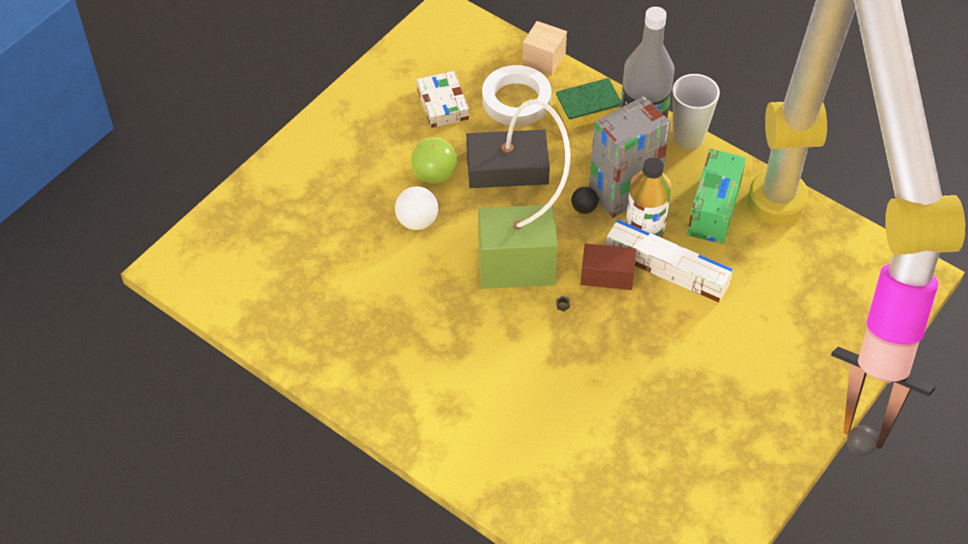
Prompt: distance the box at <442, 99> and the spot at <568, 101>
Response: ~0.7 ft

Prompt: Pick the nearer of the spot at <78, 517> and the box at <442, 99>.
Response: the box at <442, 99>

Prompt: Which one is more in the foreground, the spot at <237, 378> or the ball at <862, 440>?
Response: the ball at <862, 440>

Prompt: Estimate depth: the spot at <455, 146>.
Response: ~8.2 ft

